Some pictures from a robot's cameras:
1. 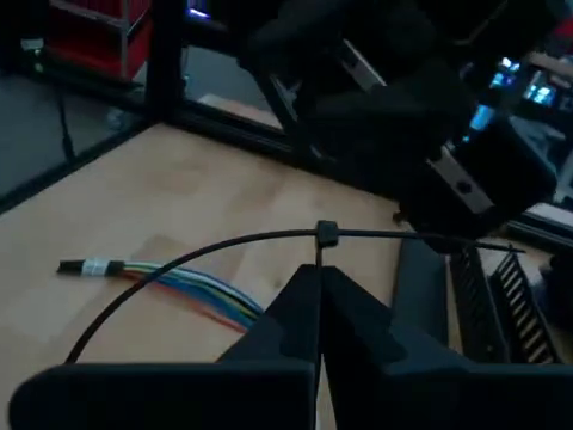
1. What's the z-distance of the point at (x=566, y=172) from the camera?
Depth: 2.147 m.
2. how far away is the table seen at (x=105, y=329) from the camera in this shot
About 0.264 m from the camera.
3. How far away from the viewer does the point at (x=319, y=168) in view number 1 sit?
0.536 m from the camera.
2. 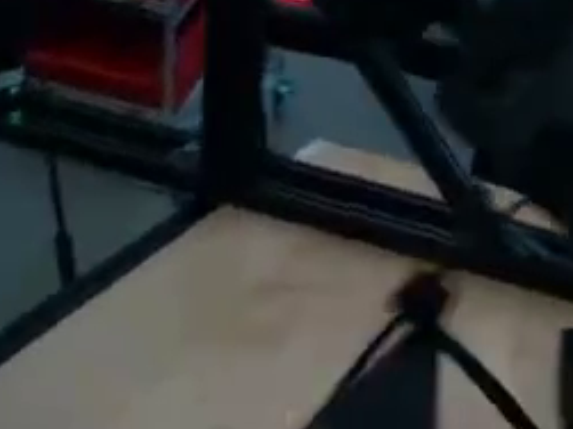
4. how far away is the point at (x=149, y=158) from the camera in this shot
Close to 0.626 m.
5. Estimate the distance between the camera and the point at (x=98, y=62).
The point at (x=98, y=62) sits about 2.142 m away.
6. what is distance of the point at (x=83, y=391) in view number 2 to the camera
Somewhere near 0.399 m.
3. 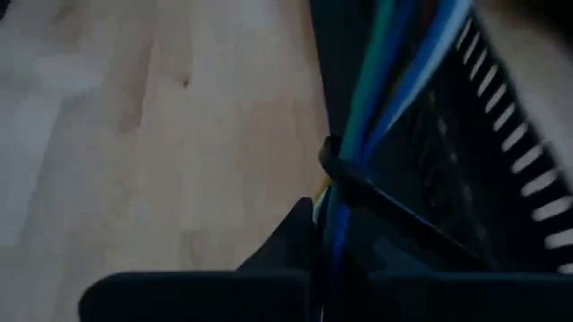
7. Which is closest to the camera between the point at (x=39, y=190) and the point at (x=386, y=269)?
Looks like the point at (x=386, y=269).
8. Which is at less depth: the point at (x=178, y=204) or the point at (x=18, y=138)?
The point at (x=178, y=204), I think.
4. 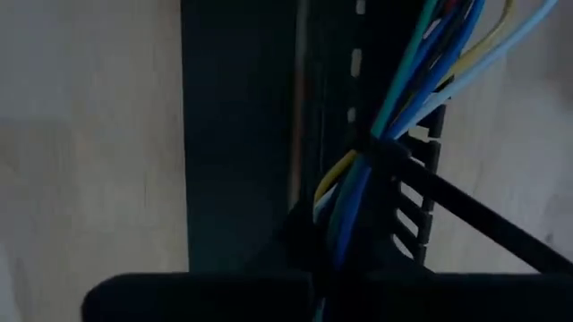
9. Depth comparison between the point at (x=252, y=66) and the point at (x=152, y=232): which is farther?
The farther one is the point at (x=152, y=232).
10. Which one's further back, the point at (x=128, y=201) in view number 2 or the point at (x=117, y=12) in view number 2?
The point at (x=117, y=12) in view number 2 is more distant.
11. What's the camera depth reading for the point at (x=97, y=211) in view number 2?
Maybe 0.621 m.
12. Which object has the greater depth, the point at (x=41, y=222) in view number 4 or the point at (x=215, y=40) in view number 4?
That would be the point at (x=41, y=222) in view number 4.
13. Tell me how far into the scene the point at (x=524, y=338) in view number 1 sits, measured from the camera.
0.339 m or so.
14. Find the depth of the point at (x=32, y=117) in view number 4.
Close to 0.144 m.
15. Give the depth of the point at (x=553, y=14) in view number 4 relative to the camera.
Approximately 0.141 m.
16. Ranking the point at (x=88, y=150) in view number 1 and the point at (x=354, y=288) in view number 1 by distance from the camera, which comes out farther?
That would be the point at (x=88, y=150) in view number 1.
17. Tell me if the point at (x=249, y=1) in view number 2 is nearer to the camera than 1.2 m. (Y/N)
Y
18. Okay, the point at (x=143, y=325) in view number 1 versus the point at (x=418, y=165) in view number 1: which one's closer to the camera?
The point at (x=418, y=165) in view number 1 sits closer.
